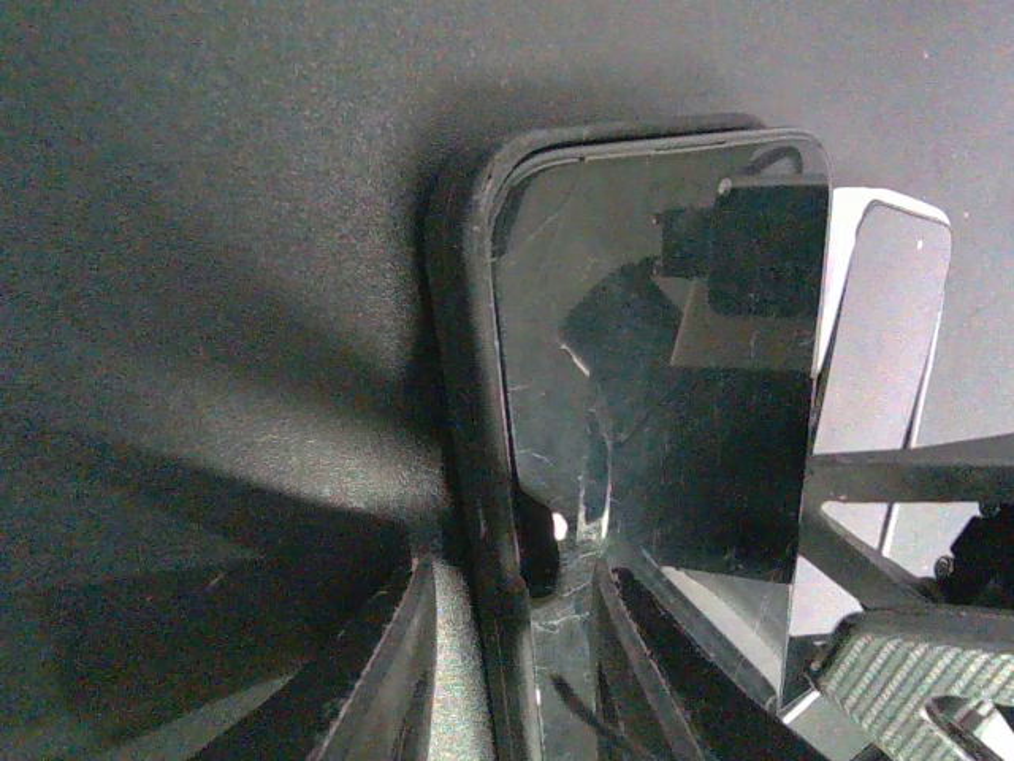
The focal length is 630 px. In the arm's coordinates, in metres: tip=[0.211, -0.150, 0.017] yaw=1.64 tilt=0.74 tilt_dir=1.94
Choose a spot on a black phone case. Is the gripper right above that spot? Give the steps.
Black phone case: pixel (466, 198)
Where the gripper would land: (512, 600)
Offset right in the image ≈ -0.009 m
Offset up in the image ≈ 0.059 m
Image right, in the arm's axes = (cos(yaw), sin(yaw)) = (cos(1.64), sin(1.64)) = (-0.069, 0.998)
Image up, in the arm's axes = (-sin(yaw), cos(yaw)) = (-0.998, -0.069)
Move = offset right × image right + offset up × image up = -0.009 × (-0.069, 0.998) + 0.059 × (-0.998, -0.069) = (-0.058, -0.013) m
New position = tip + move = (0.211, -0.150) + (-0.058, -0.013) = (0.153, -0.163) m
Distance to move = √((-0.058)² + (-0.013)²) = 0.059 m
Lined up (within 0.02 m)? 0.059 ≥ 0.02, so no
